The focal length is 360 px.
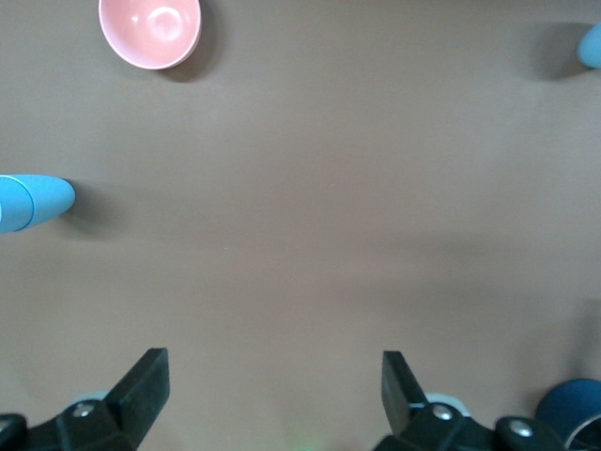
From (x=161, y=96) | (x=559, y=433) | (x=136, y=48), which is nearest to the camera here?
(x=136, y=48)

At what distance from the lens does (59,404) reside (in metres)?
0.685

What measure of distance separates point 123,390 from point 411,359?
61.1 centimetres

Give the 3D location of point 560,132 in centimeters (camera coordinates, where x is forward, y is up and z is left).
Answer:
(55.1, 14.4, -39.3)

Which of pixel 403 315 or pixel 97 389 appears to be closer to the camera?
pixel 403 315

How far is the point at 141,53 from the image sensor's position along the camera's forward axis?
51.4 cm

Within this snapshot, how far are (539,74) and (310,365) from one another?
1.946 feet

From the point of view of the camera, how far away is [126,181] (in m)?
0.585

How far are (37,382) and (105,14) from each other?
0.652 m

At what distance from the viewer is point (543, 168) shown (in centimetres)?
56.3

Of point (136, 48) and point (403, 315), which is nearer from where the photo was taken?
point (136, 48)

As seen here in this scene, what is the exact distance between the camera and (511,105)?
1.784 ft

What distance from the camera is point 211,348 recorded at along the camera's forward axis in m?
0.649

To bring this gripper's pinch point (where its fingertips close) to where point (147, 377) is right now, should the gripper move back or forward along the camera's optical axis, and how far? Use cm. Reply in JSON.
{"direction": "back", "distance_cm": 3.5}

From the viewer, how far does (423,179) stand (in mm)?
572

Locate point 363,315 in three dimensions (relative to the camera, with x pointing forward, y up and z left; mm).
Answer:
(626, -152, -105)

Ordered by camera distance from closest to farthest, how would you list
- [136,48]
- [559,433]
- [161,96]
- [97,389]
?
[136,48] < [161,96] < [559,433] < [97,389]

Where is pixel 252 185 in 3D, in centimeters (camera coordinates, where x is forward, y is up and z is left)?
(58.1, 6.6, 8.1)

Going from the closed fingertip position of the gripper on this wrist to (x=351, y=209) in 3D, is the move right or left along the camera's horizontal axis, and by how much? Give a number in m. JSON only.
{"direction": "right", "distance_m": 0.089}

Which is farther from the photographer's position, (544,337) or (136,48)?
(544,337)

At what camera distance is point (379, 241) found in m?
0.596

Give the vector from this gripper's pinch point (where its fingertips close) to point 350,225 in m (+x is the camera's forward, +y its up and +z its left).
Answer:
(0.427, 0.062, -0.088)

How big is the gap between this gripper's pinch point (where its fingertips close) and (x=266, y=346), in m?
0.507

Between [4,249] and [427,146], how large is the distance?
2.380ft

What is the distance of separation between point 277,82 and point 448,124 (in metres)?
0.268

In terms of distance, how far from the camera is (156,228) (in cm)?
60.1

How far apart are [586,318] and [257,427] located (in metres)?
0.617
